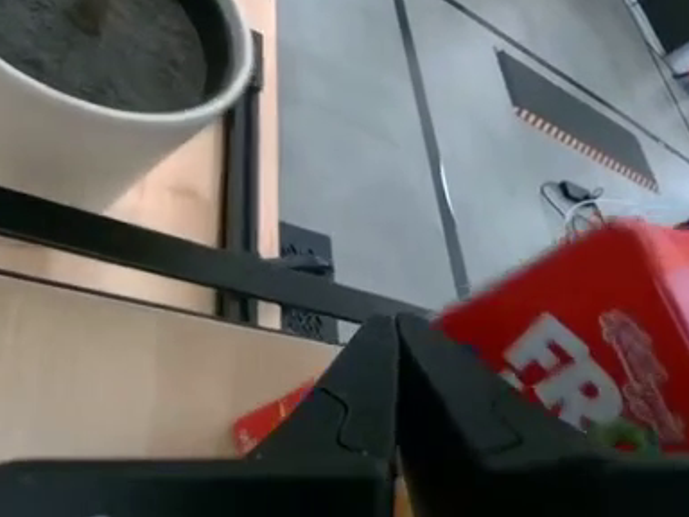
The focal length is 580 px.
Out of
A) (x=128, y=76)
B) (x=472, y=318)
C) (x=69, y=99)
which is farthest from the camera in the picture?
(x=128, y=76)

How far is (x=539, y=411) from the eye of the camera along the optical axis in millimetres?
69

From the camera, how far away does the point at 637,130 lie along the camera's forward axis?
3.941 metres

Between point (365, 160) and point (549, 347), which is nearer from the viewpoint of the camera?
point (549, 347)

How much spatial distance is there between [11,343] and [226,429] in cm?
5.9

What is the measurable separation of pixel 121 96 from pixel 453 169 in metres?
2.120

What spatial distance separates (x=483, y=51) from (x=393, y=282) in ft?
5.812

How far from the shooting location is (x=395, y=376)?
0.268 ft

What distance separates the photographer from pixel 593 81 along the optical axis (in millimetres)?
3849

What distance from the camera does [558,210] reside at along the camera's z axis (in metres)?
2.674

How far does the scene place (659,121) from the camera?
14.395 feet

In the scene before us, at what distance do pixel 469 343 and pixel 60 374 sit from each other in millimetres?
99

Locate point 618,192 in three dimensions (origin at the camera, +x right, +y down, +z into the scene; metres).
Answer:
(1.511, -0.363, 3.218)

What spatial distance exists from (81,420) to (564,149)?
3.184m

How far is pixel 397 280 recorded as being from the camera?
1769 mm

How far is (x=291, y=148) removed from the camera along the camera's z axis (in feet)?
5.750

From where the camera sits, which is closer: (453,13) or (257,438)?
(257,438)

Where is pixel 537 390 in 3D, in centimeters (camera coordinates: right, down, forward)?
(3.1, 2.1, 9.6)

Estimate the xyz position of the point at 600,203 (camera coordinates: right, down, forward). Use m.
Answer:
(1.303, -0.281, 2.973)

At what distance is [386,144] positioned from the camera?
2.070 m

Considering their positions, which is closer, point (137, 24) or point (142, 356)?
point (142, 356)

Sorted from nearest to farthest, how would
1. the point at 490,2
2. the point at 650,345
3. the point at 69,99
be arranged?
the point at 650,345 < the point at 69,99 < the point at 490,2

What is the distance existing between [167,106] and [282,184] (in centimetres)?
143.1
